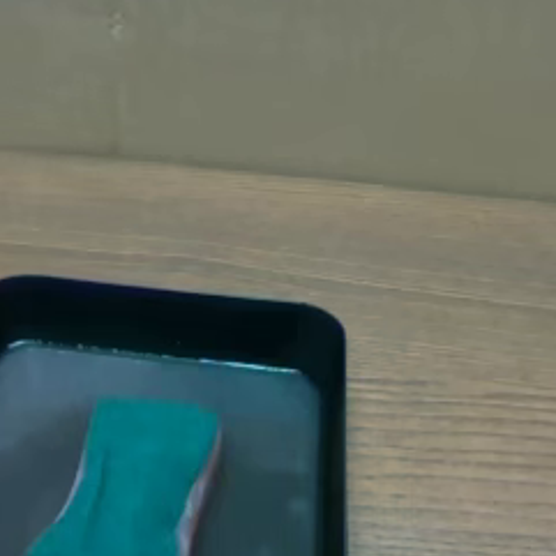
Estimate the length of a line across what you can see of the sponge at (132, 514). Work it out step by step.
Actual size ≈ 4.9 cm
Edge pixels: (67, 499), (195, 530)
Size in the image = √((195 - 67)² + (530 - 499)²) = 132 px
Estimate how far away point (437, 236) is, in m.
0.550
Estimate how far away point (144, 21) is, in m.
0.582
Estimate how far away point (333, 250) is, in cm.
52.2
